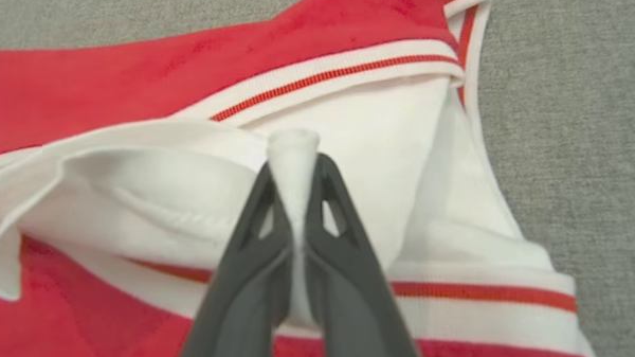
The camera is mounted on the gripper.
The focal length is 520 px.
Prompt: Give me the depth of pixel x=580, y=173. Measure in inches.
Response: 6 inches.

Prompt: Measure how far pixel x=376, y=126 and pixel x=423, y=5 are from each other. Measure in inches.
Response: 2 inches.

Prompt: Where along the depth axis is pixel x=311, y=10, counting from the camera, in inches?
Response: 7 inches.

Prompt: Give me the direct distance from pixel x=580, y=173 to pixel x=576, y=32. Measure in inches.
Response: 2 inches.

